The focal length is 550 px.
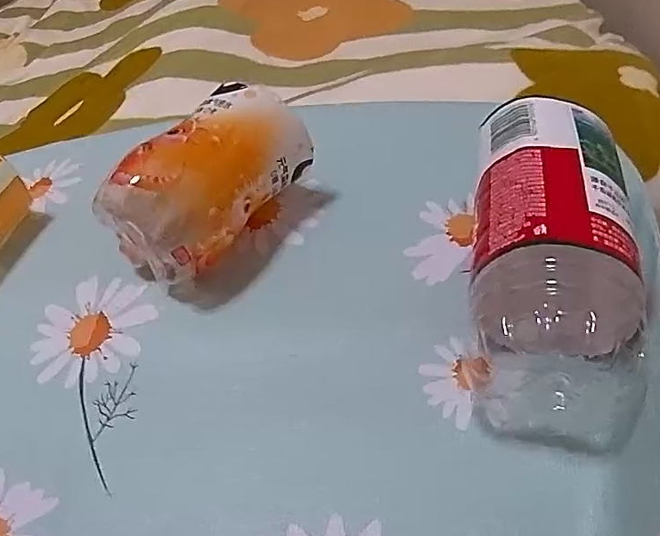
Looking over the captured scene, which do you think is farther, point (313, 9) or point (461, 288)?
point (313, 9)

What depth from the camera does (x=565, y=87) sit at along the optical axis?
0.454 meters

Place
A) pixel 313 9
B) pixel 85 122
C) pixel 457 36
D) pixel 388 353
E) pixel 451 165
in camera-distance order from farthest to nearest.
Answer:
pixel 313 9 > pixel 457 36 > pixel 85 122 > pixel 451 165 > pixel 388 353

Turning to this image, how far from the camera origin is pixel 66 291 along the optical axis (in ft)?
0.809

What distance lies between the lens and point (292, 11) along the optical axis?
823 millimetres

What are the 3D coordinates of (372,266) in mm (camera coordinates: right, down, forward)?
(18, -1, 237)

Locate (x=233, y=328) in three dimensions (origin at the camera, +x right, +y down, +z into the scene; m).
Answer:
(-0.039, 0.025, 0.222)

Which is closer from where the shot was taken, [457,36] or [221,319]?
[221,319]

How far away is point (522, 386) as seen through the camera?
17.9cm

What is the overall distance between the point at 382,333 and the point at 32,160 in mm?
266

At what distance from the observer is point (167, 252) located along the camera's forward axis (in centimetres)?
20.7

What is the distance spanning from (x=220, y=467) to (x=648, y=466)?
146 millimetres

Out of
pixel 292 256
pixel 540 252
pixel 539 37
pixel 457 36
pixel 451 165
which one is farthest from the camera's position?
pixel 457 36

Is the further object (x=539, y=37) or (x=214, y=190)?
(x=539, y=37)

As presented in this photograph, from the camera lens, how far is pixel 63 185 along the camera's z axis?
30.3 cm

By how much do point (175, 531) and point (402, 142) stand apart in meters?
0.221

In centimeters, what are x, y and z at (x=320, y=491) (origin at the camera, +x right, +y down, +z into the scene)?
(-0.2, 7.5, 17.5)

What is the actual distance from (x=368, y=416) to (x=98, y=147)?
9.70 inches

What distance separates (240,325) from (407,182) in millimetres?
111

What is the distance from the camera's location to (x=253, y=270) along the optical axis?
0.241 metres

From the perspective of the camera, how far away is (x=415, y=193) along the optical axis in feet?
0.865

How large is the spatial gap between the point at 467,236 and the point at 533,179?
6.6 centimetres

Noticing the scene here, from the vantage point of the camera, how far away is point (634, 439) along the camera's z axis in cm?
15.6
